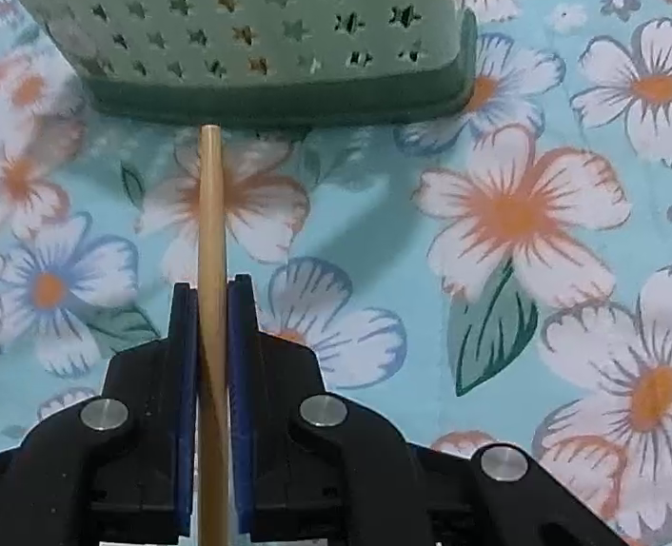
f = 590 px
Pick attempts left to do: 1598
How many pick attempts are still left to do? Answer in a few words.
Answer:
1598 pick attempts
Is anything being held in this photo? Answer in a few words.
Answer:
Yes, something is held.
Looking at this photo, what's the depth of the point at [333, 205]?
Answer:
199 millimeters.
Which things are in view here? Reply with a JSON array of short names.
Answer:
["green basket with star-shaped holes", "thin wooden stick", "floral cloth", "black gripper jaws"]
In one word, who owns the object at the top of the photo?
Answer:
Unknown
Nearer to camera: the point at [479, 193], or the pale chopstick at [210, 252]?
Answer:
The pale chopstick at [210, 252].
